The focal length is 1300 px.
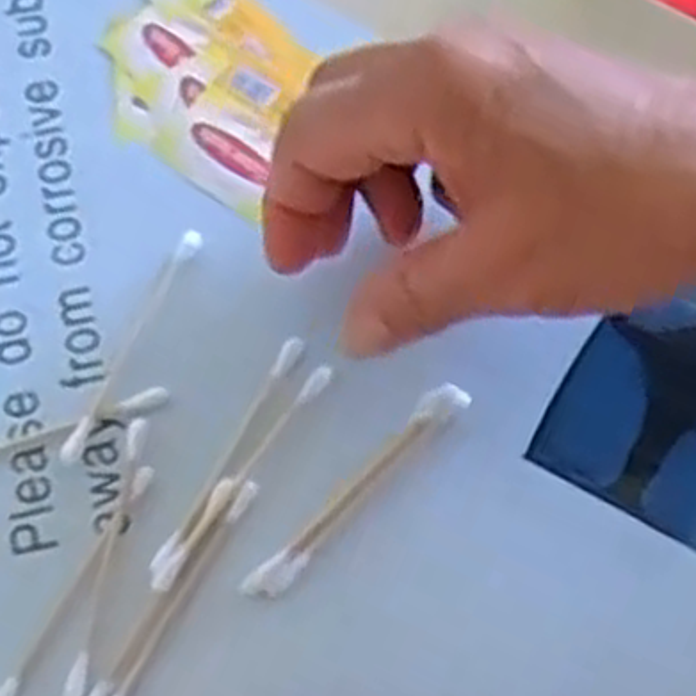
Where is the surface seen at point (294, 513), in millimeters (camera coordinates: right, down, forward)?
(-14, 43, 340)

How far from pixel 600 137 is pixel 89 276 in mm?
159

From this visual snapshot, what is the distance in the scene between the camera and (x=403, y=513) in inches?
13.38

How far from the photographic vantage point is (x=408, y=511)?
1.115 ft

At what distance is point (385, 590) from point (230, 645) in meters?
0.041

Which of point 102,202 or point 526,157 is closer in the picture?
point 526,157

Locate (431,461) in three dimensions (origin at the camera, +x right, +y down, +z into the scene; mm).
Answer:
(22, 30, 344)

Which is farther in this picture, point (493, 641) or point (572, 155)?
point (493, 641)

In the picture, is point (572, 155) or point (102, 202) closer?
point (572, 155)

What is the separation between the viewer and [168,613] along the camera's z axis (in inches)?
13.02

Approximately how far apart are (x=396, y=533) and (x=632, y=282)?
0.096 meters

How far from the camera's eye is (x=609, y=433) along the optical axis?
1.144 ft

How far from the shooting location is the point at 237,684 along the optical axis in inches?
12.79

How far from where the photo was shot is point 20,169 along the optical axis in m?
0.385

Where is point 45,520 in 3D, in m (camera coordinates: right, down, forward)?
(-0.079, 0.045, 0.346)

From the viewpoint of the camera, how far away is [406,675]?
326mm

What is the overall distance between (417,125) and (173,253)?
0.105 metres

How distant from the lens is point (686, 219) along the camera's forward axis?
27.5 centimetres

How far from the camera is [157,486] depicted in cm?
34.5

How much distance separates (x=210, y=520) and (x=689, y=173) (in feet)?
0.494

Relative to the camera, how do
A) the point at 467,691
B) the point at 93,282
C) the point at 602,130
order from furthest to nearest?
1. the point at 93,282
2. the point at 467,691
3. the point at 602,130

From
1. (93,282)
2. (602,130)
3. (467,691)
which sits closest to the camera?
(602,130)

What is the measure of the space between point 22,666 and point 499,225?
16.3 cm
